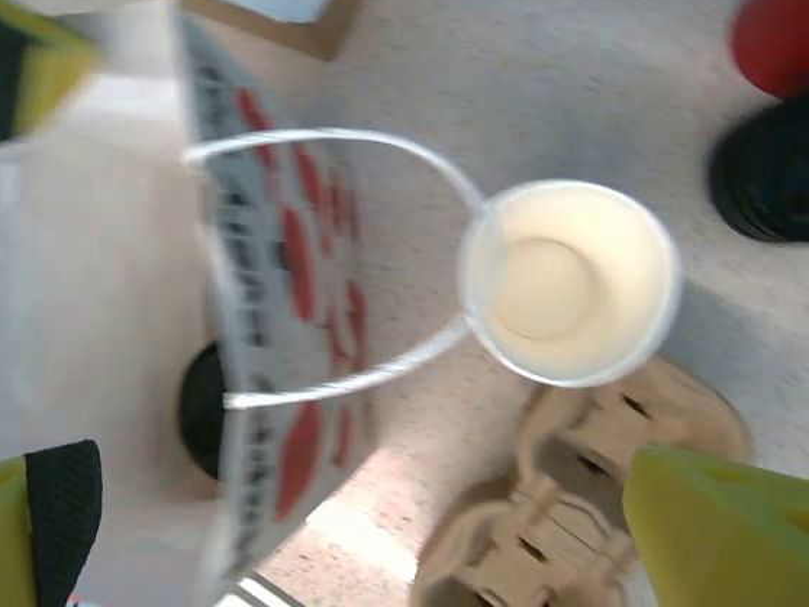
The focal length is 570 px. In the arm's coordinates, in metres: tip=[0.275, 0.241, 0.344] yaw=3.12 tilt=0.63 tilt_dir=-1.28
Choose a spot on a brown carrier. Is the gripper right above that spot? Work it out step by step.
Brown carrier: at (608, 493)
Spot straight below the gripper: (456, 372)
Offset right in the picture ≈ 0.087 m
Offset up in the picture ≈ -0.067 m
Picture right, in the arm's axes = (cos(yaw), sin(yaw)) = (cos(3.12), sin(3.12)) = (-1.000, 0.022)
Picture up, in the arm's axes = (-sin(yaw), cos(yaw)) = (-0.022, -1.000)
Move = offset right × picture right + offset up × picture up = 0.087 × (-1.000, 0.022) + (-0.067) × (-0.022, -1.000) = (-0.086, 0.069) m
Goal = tip + move = (0.275, 0.241) + (-0.086, 0.069) = (0.189, 0.310) m
Length of the move = √((-0.086)² + 0.069²) = 0.110 m
Lined up (within 0.02 m)? 0.110 ≥ 0.02, so no
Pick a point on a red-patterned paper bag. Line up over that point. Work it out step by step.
Red-patterned paper bag: at (296, 274)
Spot straight below the gripper: (456, 372)
Offset right in the picture ≈ -0.058 m
Offset up in the picture ≈ 0.053 m
Picture right, in the arm's axes = (cos(yaw), sin(yaw)) = (cos(3.12), sin(3.12)) = (-1.000, 0.022)
Picture up, in the arm's axes = (-sin(yaw), cos(yaw)) = (-0.022, -1.000)
Move = offset right × picture right + offset up × picture up = -0.058 × (-1.000, 0.022) + 0.053 × (-0.022, -1.000) = (0.057, -0.054) m
Goal = tip + move = (0.275, 0.241) + (0.057, -0.054) = (0.332, 0.187) m
Length of the move = √(0.057² + (-0.054)²) = 0.079 m
Lined up before the move (within 0.02 m)? 0.079 ≥ 0.02, so no
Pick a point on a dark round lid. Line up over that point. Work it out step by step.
Dark round lid: at (202, 412)
Spot straight below the gripper: (456, 372)
Offset right in the picture ≈ -0.138 m
Offset up in the picture ≈ -0.016 m
Picture right, in the arm's axes = (cos(yaw), sin(yaw)) = (cos(3.12), sin(3.12)) = (-1.000, 0.022)
Picture up, in the arm's axes = (-sin(yaw), cos(yaw)) = (-0.022, -1.000)
Move = offset right × picture right + offset up × picture up = -0.138 × (-1.000, 0.022) + (-0.016) × (-0.022, -1.000) = (0.138, 0.013) m
Goal = tip + move = (0.275, 0.241) + (0.138, 0.013) = (0.413, 0.254) m
Length of the move = √(0.138² + 0.013²) = 0.139 m
Lined up before the move (within 0.02 m)? 0.139 ≥ 0.02, so no
